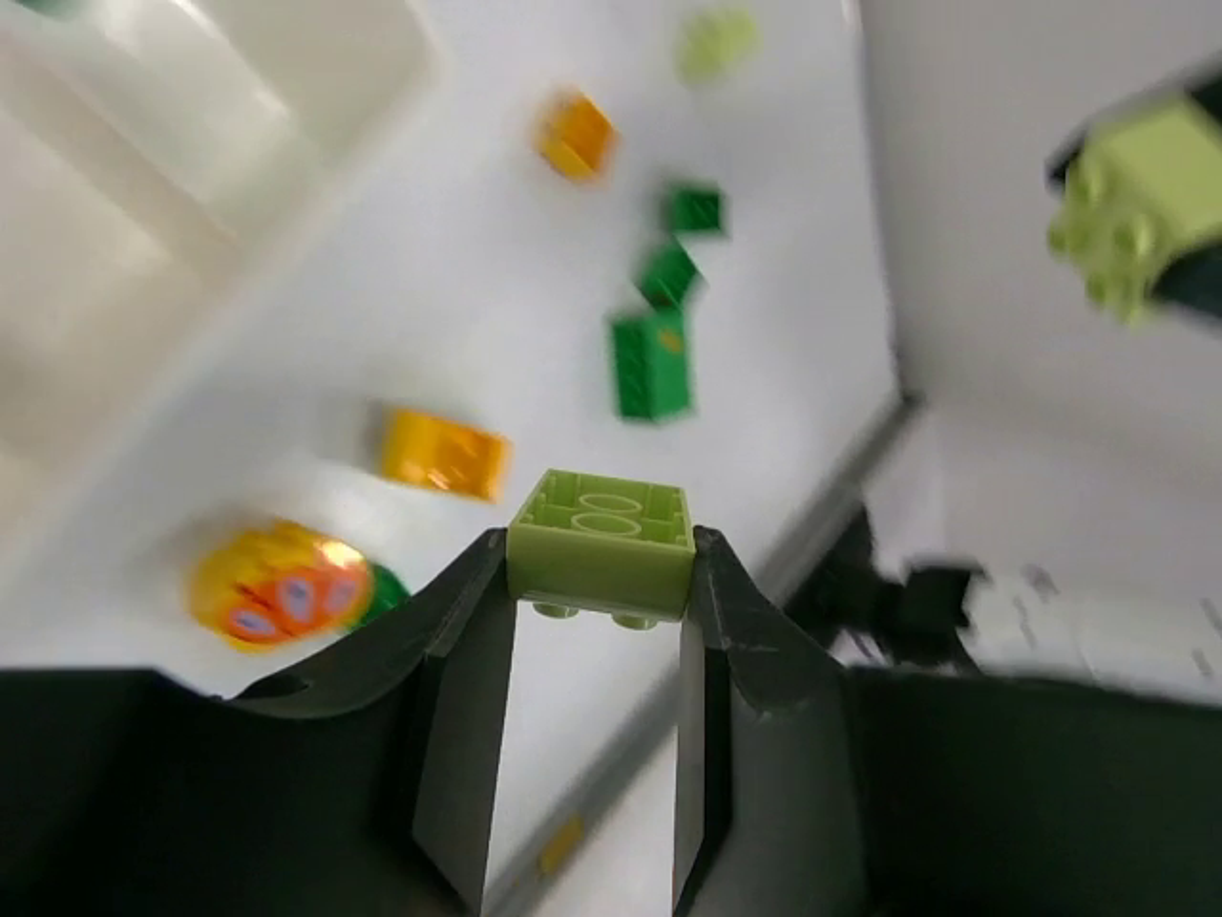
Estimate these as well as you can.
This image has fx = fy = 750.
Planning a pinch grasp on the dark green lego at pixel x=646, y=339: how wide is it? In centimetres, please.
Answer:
4.4
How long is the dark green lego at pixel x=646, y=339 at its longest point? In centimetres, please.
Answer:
6.3
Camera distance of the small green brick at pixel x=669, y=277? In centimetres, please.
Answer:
45.6
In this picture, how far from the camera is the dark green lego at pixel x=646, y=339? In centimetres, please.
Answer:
43.4
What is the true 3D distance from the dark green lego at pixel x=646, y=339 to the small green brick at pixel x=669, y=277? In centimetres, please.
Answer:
4.9
